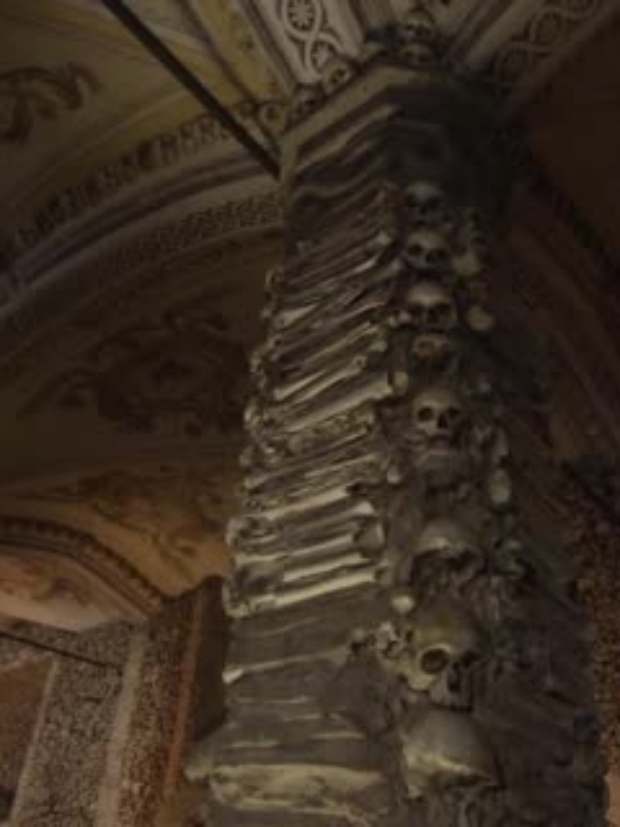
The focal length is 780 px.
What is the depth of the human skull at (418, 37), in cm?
203.5
